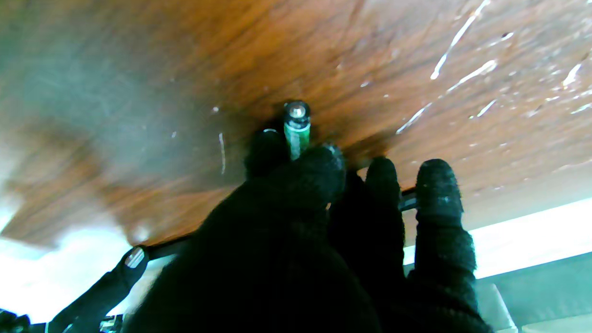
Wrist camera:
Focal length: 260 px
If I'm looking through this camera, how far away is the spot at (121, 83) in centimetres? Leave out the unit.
8.2

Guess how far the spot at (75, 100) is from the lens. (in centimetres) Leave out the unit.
8.5

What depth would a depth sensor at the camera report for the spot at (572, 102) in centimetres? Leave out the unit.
13.6

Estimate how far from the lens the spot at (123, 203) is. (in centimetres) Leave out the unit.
15.1

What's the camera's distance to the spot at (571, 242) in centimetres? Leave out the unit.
40.3

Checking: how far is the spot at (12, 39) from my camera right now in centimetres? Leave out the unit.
6.6

